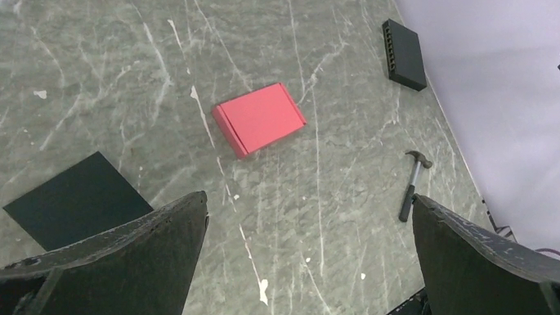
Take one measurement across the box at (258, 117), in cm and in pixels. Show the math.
True size ≈ 8.3 cm
Edge pixels: (247, 94), (271, 143)
Size in the image = √((271 − 247)² + (143 − 94)²) = 55 px
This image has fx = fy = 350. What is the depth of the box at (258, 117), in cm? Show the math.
Distance from the camera = focal length × true size / size in the image = 350 × 8.3 / 55 = 52.8 cm
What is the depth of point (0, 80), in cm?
38.9
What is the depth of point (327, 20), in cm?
74.5
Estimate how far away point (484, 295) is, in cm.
8.3
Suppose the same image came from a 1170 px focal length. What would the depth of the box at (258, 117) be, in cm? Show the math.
Distance from the camera = focal length × true size / size in the image = 1170 × 8.3 / 55 = 176.6 cm
